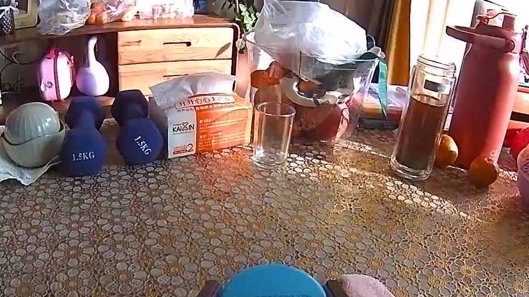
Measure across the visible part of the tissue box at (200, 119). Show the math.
True span ≈ 7.8 cm
Endpoints: (199, 95), (203, 152)
Span in pixels = √((203 − 199)² + (152 − 95)²) = 57 px
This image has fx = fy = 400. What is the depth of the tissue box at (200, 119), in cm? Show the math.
Depth = focal length × true span ÷ span in pixels = 400 × 7.8 ÷ 57 = 54.7 cm
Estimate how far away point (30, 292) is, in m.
0.303
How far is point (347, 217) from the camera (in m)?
0.456
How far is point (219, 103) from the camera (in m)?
0.532
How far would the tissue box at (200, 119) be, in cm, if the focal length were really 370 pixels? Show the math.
Depth = focal length × true span ÷ span in pixels = 370 × 7.8 ÷ 57 = 50.6 cm
